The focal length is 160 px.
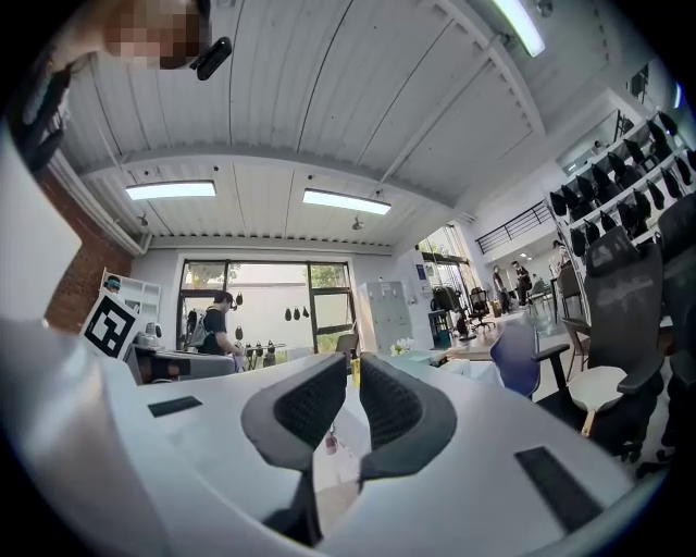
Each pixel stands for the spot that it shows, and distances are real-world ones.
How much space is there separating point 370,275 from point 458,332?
120.94 inches

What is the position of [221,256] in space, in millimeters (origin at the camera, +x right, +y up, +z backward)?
(-2580, 384, -2833)

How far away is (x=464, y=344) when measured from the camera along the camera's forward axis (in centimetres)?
286.3

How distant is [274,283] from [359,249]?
80.02 inches

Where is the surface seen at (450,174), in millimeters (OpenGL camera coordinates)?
(1536, 1531, -2059)

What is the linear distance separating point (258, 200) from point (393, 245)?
3247 millimetres

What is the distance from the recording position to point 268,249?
10.198ft

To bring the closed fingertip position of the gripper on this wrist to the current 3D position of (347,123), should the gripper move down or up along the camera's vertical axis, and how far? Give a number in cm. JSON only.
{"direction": "up", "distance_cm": 158.3}

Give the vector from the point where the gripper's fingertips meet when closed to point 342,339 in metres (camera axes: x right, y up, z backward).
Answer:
(-0.102, -0.869, -2.158)

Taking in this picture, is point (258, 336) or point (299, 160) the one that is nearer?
point (299, 160)

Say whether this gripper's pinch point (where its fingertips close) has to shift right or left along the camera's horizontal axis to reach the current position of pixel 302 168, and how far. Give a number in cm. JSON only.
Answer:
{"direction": "left", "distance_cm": 50.4}

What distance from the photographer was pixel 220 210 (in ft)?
6.83

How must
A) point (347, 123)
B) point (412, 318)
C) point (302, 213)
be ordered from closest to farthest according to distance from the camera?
point (347, 123), point (302, 213), point (412, 318)

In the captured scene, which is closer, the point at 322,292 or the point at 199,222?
the point at 199,222

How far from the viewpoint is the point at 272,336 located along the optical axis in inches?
116.88

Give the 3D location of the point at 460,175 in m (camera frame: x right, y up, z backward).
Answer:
(1.729, 1.555, -2.069)

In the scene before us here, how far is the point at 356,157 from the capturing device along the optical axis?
5.691 feet

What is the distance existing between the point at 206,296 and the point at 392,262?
4.31m

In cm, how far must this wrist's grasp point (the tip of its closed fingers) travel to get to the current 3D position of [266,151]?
206.5

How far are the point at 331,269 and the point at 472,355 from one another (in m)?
3.31

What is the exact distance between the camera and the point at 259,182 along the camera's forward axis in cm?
182.1

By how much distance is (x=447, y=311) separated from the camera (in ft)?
13.32

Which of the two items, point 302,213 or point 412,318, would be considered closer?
point 302,213

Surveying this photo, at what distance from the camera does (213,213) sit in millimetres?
2099

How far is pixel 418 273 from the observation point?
440.1cm

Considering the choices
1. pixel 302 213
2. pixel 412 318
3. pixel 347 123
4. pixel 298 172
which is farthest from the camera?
pixel 412 318

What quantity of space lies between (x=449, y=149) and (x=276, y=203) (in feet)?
8.31
